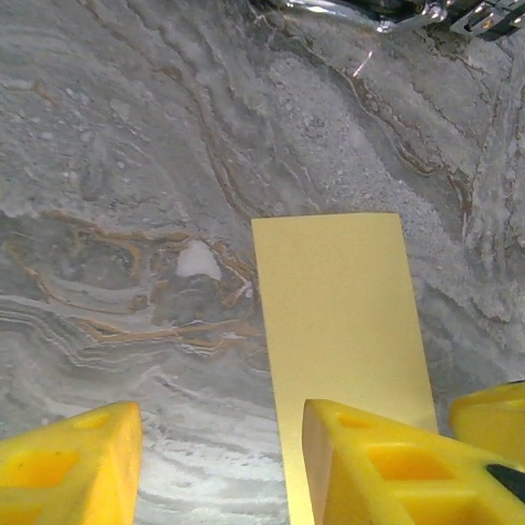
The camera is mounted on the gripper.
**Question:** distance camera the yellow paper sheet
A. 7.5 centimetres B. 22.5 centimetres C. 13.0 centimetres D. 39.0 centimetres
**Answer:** B. 22.5 centimetres

